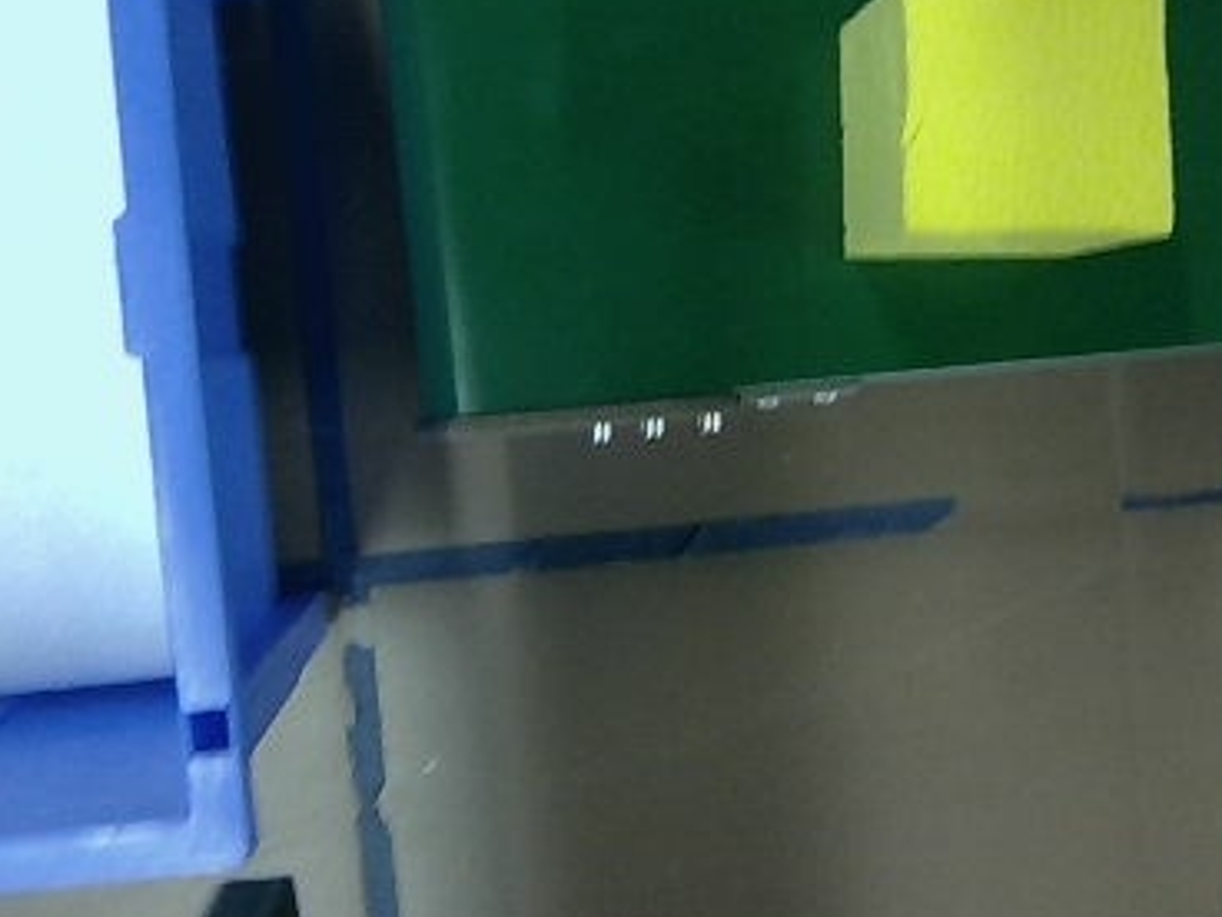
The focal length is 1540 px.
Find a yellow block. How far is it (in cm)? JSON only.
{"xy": [1004, 94], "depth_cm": 33.6}
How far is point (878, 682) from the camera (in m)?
0.467
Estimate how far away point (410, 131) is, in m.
0.391
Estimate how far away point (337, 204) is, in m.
0.454
